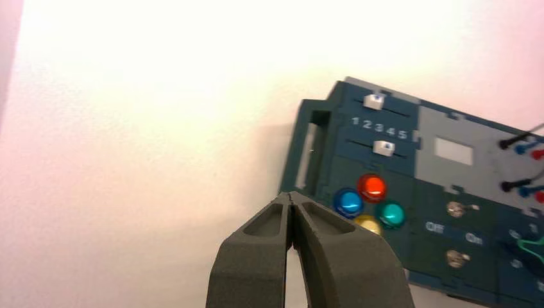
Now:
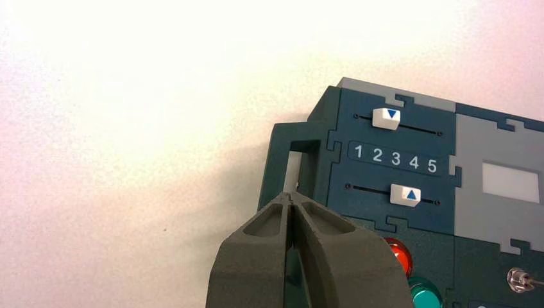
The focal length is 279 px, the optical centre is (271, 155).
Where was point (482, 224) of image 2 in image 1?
[433, 174]
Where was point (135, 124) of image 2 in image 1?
[198, 101]
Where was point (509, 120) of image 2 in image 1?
[455, 113]
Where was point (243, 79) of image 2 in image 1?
[275, 79]
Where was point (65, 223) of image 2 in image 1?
[146, 162]
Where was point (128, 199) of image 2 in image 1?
[191, 151]
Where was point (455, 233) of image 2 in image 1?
[415, 176]
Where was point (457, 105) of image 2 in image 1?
[421, 100]
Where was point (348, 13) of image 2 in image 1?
[352, 42]
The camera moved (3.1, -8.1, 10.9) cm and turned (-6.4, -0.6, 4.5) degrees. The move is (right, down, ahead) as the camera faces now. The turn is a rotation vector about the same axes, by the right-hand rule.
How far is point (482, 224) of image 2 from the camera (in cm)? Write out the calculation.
Match in image 1: (433, 174)
Lens distortion: small
Without the rotation = (433, 174) rotated by (6.4, 0.6, -4.5) degrees = (437, 130)
Parallax in y = 130 - 224 = -94 px
Pixels from centre = 130 - 155 = -25 px
Depth = (focal length × move down - pixels from centre × move ahead) / parallax = (279 × (-8.1) - (-25) × 10.9) / (-94) = (-2259.9 - (-272.5)) / (-94) = -1987.4 / (-94) = 21.1 cm
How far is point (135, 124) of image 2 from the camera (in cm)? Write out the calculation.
Match in image 1: (198, 101)
Lens distortion: small
Without the rotation = (198, 101) rotated by (6.4, 0.6, -4.5) degrees = (194, 74)
Parallax in x = 194 - 135 = 59 px
Pixels from centre = 194 - 271 = -77 px
Depth = (focal length × move right - pixels from centre × move ahead) / parallax = (279 × 3.1 - (-77) × 10.9) / 59 = (864.9 - (-839.3)) / 59 = 1704.2 / 59 = 28.9 cm
